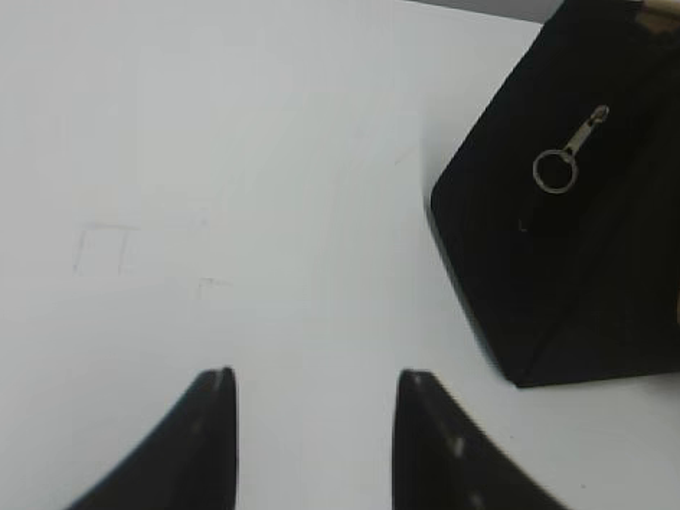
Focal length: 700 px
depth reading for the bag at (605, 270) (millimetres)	380
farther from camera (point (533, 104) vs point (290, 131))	point (290, 131)
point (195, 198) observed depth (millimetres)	496
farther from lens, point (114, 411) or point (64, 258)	point (64, 258)
